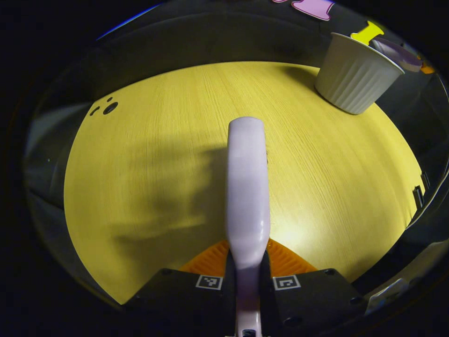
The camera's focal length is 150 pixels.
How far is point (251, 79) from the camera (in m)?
0.309
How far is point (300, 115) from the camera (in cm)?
27.3
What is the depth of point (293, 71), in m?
0.355
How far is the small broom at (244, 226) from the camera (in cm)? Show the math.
Actual size ~ 3.3 cm
Edge pixels: (225, 226), (270, 226)
Apparent size = 270 - 225 = 45 px
Distance from the camera = focal length * actual size / apparent size = 150 * 3.3 / 45 = 11.0 cm
